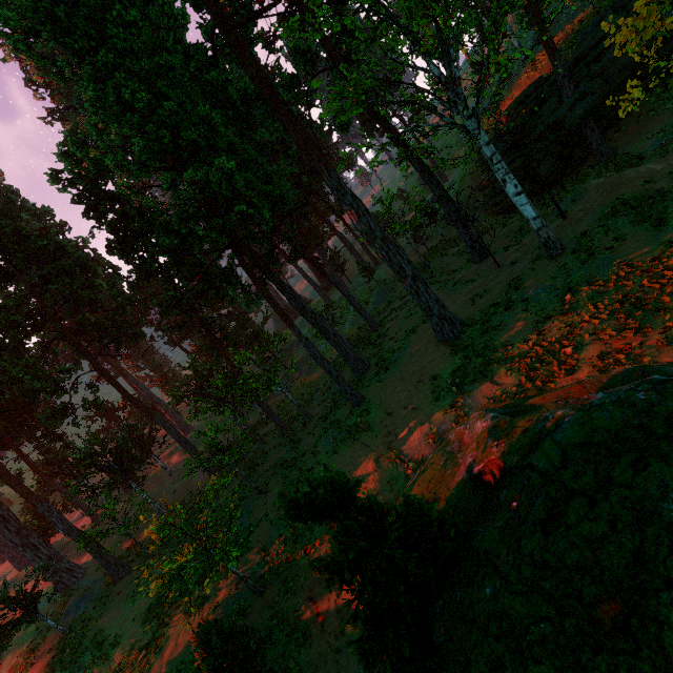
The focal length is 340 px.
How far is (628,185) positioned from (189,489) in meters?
38.3

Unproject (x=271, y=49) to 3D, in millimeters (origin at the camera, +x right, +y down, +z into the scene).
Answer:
(-4480, -19852, 23312)

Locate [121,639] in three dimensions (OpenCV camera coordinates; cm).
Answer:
(-1110, 1566, 1738)

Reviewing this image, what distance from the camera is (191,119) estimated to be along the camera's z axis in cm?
1784

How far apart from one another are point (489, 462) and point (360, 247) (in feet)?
198

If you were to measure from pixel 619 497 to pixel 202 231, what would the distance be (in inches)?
636

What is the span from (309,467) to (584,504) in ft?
52.0

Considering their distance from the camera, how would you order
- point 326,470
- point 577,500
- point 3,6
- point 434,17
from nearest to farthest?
point 577,500 → point 326,470 → point 434,17 → point 3,6

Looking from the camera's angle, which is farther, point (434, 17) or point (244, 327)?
point (244, 327)

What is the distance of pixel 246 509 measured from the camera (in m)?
20.4

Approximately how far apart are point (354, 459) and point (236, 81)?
2378 centimetres

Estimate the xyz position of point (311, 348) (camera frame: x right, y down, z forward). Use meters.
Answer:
(-1.43, 0.70, 19.47)

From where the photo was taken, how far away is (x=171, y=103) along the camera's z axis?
46.4ft

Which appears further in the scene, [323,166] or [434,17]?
[323,166]

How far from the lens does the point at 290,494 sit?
571cm

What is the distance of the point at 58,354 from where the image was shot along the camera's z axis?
2983 cm

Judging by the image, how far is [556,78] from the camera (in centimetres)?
2250

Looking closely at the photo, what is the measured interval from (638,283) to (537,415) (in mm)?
9809

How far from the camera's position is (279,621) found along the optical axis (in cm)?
1238

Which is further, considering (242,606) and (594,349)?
(242,606)

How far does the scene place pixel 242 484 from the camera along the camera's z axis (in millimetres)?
24141

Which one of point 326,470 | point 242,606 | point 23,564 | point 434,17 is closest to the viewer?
point 326,470

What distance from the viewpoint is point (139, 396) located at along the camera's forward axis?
56344 mm
